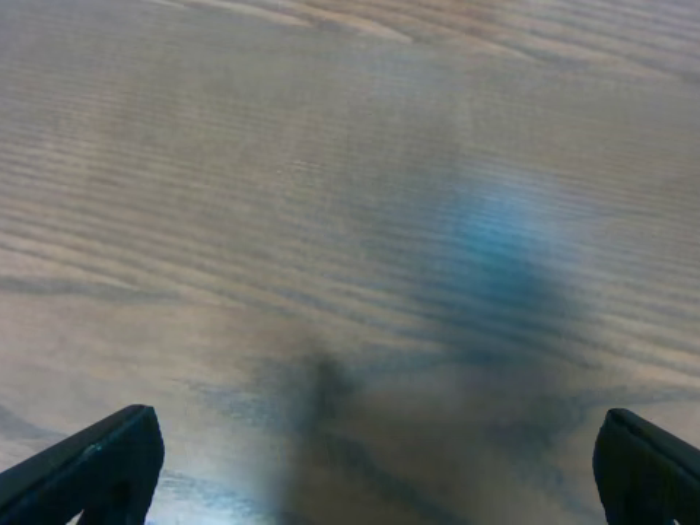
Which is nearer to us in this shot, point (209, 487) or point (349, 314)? Point (209, 487)
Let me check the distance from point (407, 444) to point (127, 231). 159 mm
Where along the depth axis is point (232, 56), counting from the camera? 275 mm
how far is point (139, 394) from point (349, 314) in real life 91 mm
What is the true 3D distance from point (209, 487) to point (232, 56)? 225 mm
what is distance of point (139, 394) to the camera 194 mm
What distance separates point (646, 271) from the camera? 212 mm
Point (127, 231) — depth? 227 mm
